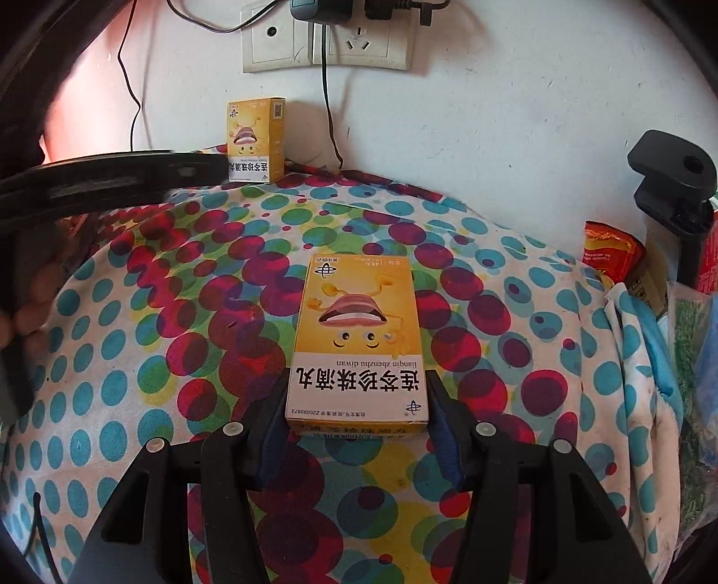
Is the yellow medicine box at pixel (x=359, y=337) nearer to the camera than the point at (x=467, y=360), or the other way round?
yellow medicine box at pixel (x=359, y=337)
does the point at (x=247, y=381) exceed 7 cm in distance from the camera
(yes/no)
Yes
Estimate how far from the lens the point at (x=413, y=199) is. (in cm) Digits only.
23.1
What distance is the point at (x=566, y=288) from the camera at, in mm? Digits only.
168
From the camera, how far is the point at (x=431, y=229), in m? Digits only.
0.204
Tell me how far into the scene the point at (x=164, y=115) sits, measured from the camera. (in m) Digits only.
0.251
